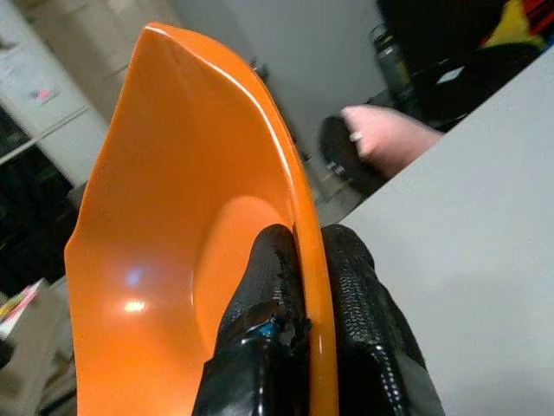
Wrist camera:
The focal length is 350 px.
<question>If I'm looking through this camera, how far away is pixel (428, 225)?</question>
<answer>37.3 cm</answer>
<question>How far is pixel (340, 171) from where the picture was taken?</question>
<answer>78.8 cm</answer>
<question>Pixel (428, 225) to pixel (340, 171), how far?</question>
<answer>42.7 cm</answer>
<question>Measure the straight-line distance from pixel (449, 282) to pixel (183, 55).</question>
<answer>28.4 cm</answer>
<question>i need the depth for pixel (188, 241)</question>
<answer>17.9 cm</answer>
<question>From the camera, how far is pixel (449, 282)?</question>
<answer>29.8 cm</answer>
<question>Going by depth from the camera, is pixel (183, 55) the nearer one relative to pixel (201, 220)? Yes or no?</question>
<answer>Yes</answer>
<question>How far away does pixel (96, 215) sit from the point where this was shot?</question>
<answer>18.4 cm</answer>
